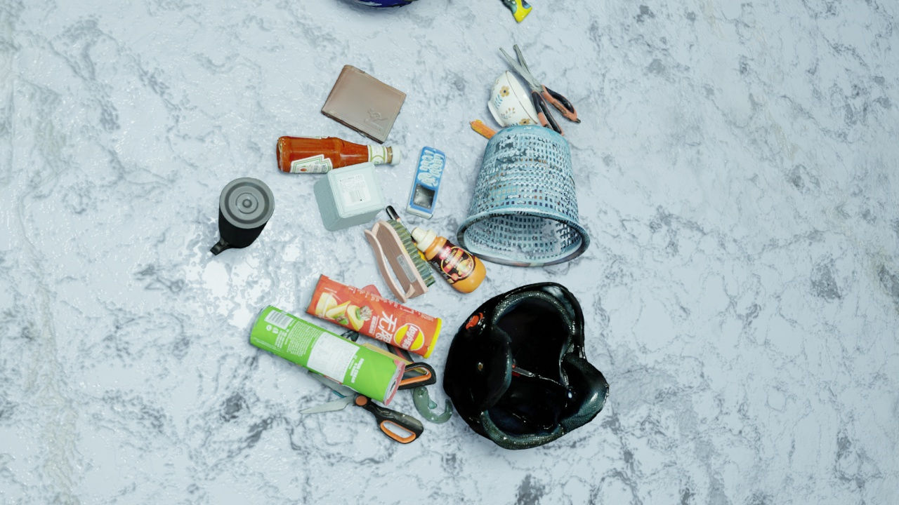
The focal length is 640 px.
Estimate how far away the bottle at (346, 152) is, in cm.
108.6
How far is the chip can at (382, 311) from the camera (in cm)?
105.2
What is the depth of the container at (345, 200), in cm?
105.7
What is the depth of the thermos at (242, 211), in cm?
92.6
